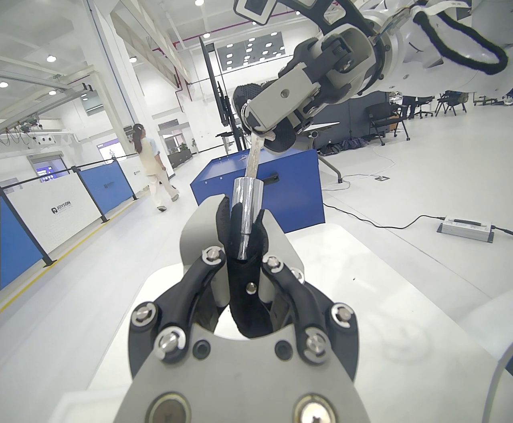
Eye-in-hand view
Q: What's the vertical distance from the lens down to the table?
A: ~31.5cm
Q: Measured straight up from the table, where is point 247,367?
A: ~25.4cm
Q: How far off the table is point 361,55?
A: ~34.6cm
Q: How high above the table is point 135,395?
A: ~26.1cm
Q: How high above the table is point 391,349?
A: ~0.0cm
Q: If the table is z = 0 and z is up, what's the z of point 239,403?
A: ~25.3cm
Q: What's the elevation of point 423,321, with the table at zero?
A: ~0.0cm
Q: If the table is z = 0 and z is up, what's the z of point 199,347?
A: ~25.7cm
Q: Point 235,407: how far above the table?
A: ~25.3cm
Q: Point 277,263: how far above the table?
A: ~25.6cm
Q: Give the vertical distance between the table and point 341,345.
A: ~24.2cm
